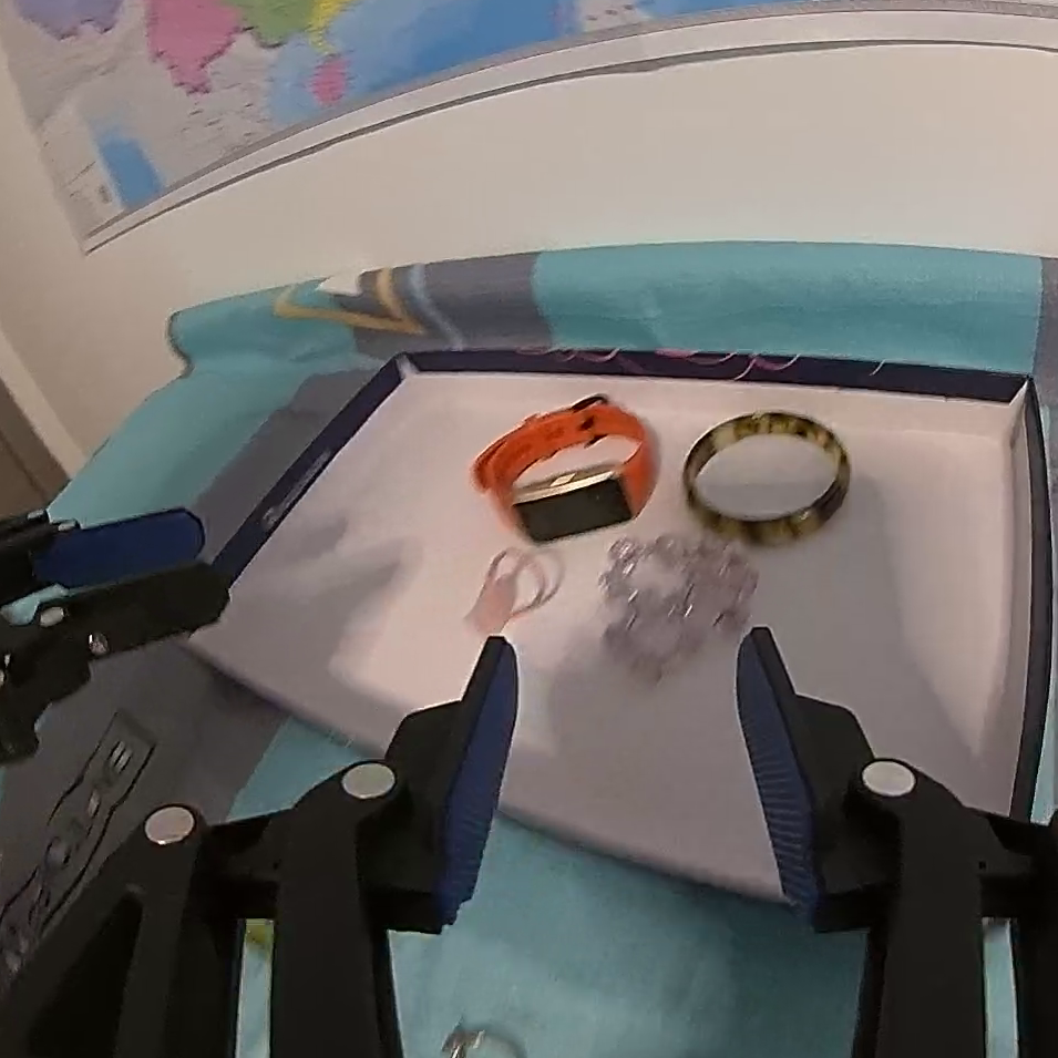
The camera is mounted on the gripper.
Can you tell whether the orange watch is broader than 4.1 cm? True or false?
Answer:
True
